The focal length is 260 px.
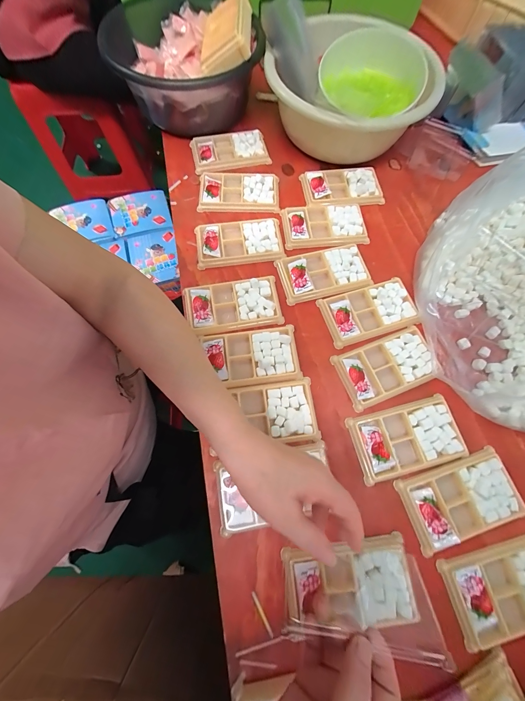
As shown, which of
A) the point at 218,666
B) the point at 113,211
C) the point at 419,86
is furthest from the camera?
the point at 113,211

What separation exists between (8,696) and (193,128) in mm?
850

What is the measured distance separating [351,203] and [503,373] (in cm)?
34.8

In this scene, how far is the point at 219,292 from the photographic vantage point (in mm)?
395

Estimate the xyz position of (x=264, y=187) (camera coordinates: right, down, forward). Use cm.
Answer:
(0.4, -27.8, 44.2)

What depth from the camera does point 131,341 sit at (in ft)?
0.85

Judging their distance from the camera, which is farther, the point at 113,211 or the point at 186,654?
the point at 113,211

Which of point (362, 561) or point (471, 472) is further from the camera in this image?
point (471, 472)

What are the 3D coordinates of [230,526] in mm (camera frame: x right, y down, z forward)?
(-36, 200, 296)

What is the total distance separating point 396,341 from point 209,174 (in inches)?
16.54

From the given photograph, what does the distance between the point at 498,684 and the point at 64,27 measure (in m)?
1.49

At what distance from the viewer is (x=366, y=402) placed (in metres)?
0.34

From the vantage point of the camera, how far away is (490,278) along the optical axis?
0.39 metres

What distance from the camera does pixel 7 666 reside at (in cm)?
35.3

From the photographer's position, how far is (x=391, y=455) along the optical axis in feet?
1.04

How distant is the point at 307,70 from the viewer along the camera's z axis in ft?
1.51

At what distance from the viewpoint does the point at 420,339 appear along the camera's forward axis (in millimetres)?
367

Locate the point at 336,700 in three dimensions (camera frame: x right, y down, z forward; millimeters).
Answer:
(53, 251, 186)

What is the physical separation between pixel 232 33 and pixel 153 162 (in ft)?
3.15

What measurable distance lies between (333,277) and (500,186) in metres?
0.29

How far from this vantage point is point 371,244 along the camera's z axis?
43.3 cm

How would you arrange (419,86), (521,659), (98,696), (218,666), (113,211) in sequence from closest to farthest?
1. (521,659)
2. (98,696)
3. (218,666)
4. (419,86)
5. (113,211)
